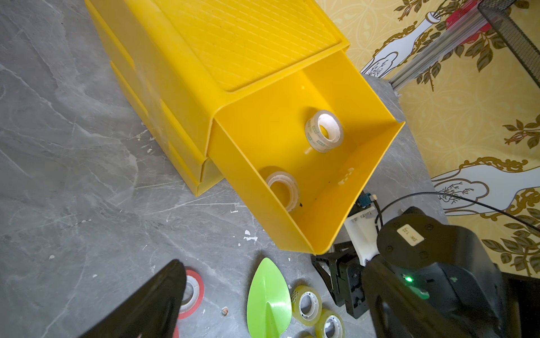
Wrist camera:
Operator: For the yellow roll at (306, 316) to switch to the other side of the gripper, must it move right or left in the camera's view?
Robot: Left.
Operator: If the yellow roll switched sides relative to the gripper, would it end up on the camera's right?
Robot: No.
